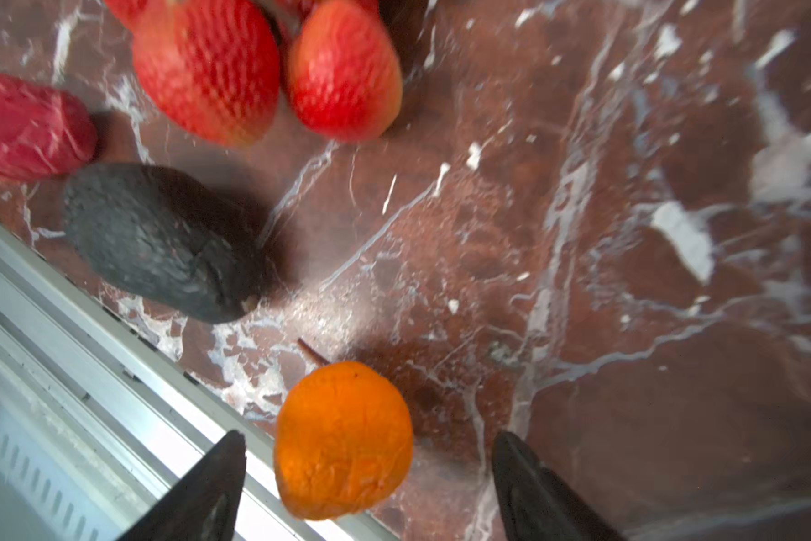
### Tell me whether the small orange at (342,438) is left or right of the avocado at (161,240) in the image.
right

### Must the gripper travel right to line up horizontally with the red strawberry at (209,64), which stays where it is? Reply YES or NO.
NO

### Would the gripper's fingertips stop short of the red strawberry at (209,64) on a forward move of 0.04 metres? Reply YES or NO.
NO

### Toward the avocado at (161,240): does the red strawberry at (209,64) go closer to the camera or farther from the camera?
farther

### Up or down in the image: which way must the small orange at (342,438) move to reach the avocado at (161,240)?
up

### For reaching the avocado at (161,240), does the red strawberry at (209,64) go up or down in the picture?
down

